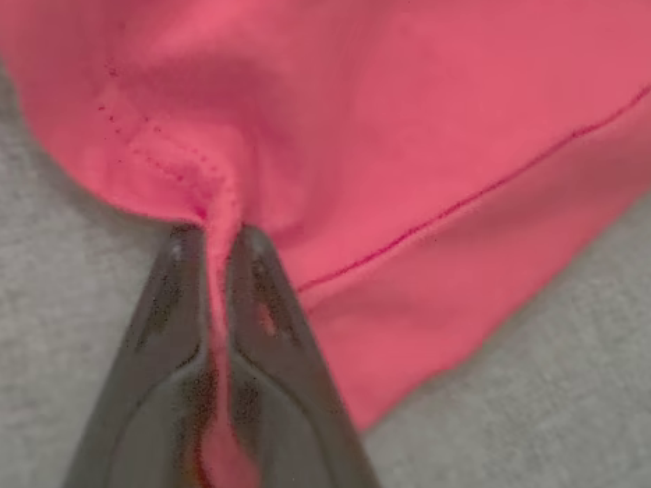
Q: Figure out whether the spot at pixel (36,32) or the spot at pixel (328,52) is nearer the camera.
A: spot at pixel (36,32)
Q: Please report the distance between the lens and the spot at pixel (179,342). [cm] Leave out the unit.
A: 7.9
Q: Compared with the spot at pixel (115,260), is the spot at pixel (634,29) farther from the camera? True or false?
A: true
